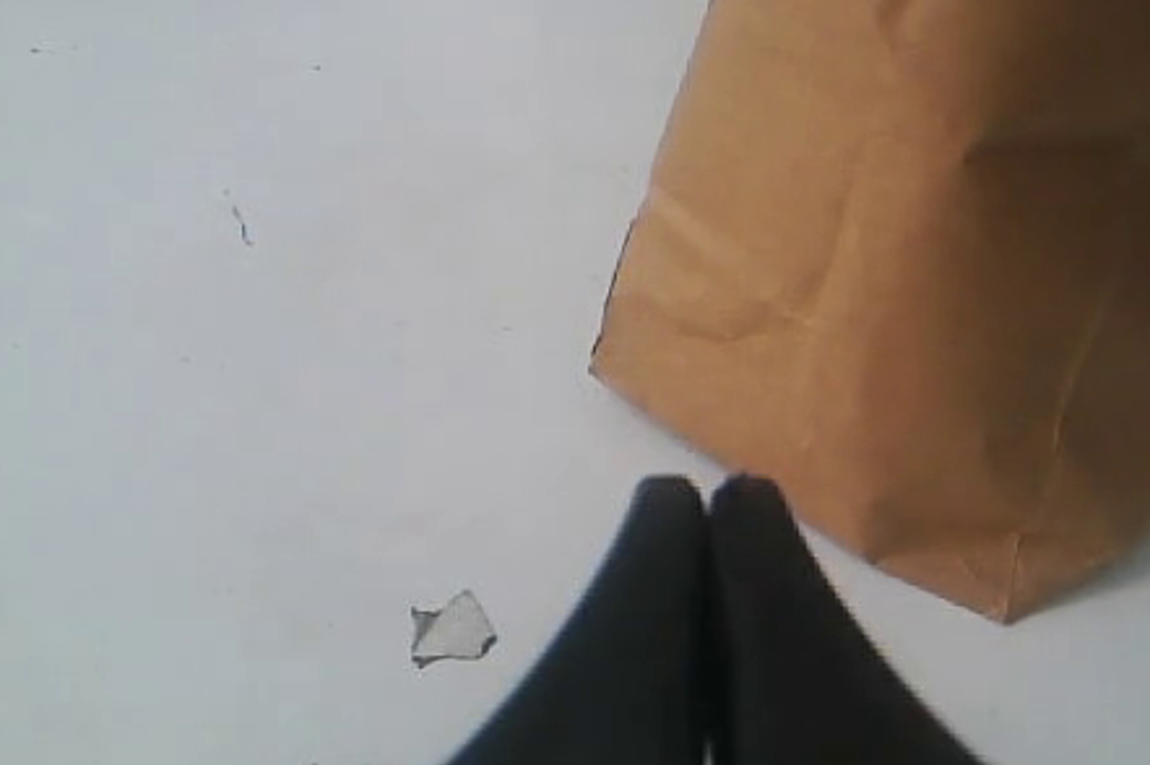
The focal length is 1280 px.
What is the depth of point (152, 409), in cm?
37.9
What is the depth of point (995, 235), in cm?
29.0
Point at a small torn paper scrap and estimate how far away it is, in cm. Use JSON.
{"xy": [454, 630], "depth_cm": 31.4}
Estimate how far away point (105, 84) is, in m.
0.558
